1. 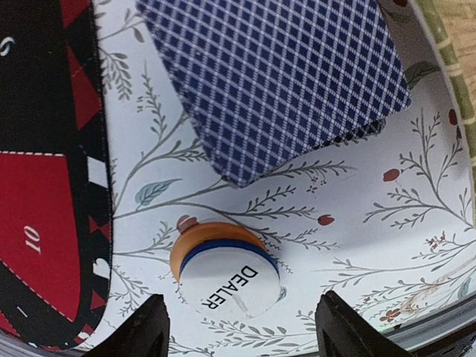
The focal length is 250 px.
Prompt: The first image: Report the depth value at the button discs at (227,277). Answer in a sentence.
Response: The estimated depth of the button discs at (227,277) from the camera is 104 mm.

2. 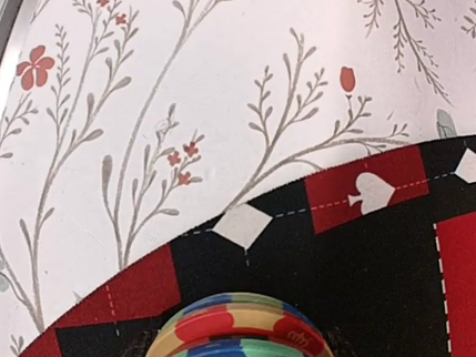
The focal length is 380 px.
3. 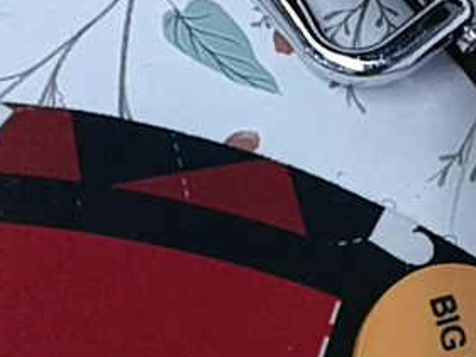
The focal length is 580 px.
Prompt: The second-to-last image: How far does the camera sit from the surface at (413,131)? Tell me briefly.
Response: The surface at (413,131) is at a depth of 118 mm.

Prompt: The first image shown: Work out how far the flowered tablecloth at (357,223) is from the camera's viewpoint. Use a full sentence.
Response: The distance between the camera and the flowered tablecloth at (357,223) comes out to 108 mm.

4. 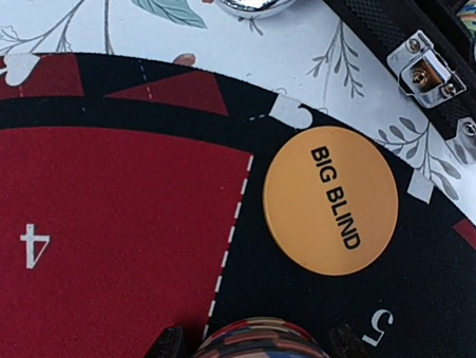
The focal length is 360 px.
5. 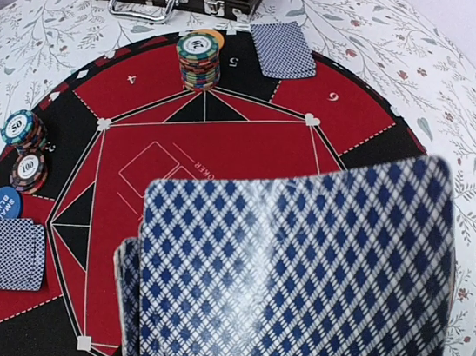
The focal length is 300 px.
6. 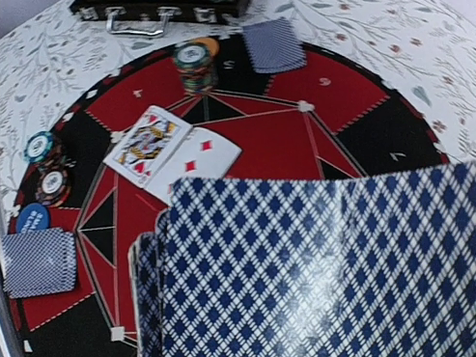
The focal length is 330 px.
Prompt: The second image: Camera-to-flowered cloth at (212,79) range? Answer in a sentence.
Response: Seen from the camera, the flowered cloth at (212,79) lies at a depth of 114 mm.

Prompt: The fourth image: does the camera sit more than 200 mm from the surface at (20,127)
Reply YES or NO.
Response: NO

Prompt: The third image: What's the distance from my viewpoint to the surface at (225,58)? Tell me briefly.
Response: The surface at (225,58) is at a depth of 134 mm.

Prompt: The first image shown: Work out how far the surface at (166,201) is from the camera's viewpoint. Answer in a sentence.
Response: In camera coordinates, the surface at (166,201) has a depth of 107 mm.

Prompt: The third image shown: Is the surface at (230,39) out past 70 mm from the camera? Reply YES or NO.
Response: YES

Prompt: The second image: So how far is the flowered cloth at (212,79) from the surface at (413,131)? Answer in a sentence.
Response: The direct distance between the flowered cloth at (212,79) and the surface at (413,131) works out to 69 mm.

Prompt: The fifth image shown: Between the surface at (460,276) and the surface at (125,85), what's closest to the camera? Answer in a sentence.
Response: Of the surface at (460,276) and the surface at (125,85), the shallower in depth is the surface at (460,276).

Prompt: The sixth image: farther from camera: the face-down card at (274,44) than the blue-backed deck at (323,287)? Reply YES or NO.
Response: YES

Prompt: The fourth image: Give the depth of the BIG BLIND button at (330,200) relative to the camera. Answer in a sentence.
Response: The BIG BLIND button at (330,200) lies at roughly 111 mm from the camera.

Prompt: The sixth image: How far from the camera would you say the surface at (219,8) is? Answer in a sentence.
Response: Relative to the camera, the surface at (219,8) sits at a depth of 389 mm.

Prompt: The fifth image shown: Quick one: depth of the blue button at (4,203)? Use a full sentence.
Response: The distance between the camera and the blue button at (4,203) comes out to 229 mm.

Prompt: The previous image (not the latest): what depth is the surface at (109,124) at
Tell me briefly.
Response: The scene depth at the surface at (109,124) is 273 mm.

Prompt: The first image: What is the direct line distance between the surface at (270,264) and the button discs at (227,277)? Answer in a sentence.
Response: In the real scene, the surface at (270,264) and the button discs at (227,277) are separated by 20 mm, point to point.

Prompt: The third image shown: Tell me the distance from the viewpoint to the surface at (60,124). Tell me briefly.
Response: The surface at (60,124) is at a depth of 117 mm.

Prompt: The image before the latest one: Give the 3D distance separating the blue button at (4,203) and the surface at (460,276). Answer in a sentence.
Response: The 3D distance between the blue button at (4,203) and the surface at (460,276) comes to 457 mm.

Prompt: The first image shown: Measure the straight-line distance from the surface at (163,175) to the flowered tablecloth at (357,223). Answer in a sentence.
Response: The distance from the surface at (163,175) to the flowered tablecloth at (357,223) is 90 mm.

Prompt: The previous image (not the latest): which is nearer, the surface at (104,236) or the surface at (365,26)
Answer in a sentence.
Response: Between the surface at (104,236) and the surface at (365,26), the lens is nearest to the surface at (104,236).

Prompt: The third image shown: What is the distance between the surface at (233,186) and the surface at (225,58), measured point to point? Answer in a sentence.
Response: Measured point to point, the surface at (233,186) and the surface at (225,58) are 34 mm apart.

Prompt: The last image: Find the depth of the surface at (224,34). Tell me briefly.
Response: The surface at (224,34) sits 405 mm from the camera.

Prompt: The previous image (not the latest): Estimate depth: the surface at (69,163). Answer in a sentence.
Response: Relative to the camera, the surface at (69,163) sits at a depth of 255 mm.

